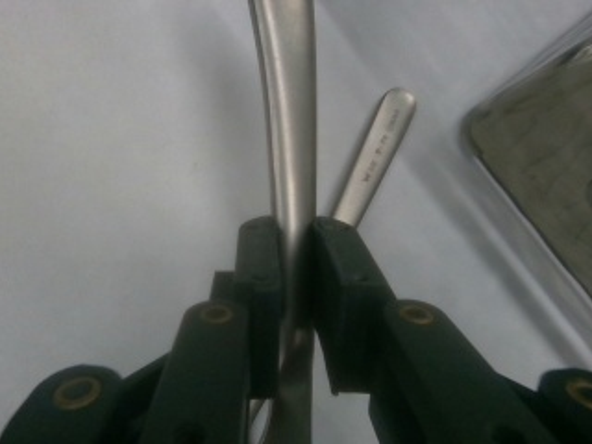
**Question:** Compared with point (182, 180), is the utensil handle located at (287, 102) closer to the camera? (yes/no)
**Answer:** Yes

